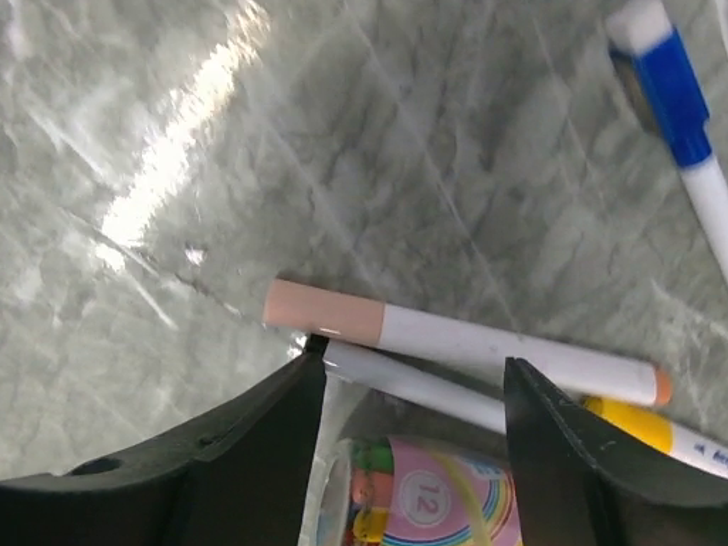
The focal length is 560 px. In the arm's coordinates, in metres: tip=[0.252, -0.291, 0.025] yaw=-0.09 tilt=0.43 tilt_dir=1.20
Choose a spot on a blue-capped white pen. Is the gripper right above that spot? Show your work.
Blue-capped white pen: pixel (650, 57)
Spot straight below the gripper: (411, 355)
Error right in the picture ≈ 0.051 m
Error up in the picture ≈ 0.077 m
Picture right, in the arm's axes = (cos(yaw), sin(yaw)) = (cos(-0.09), sin(-0.09)) = (0.996, -0.090)
Picture up, in the arm's axes = (-sin(yaw), cos(yaw)) = (0.090, 0.996)
Move = error right · picture right + error up · picture up = 0.051 · (0.996, -0.090) + 0.077 · (0.090, 0.996) = (0.058, 0.072) m
Target = tip + move = (0.252, -0.291) + (0.058, 0.072) = (0.310, -0.219) m
Distance to move = √(0.058² + 0.072²) = 0.092 m
Lined up (within 0.02 m)? 0.092 ≥ 0.02, so no
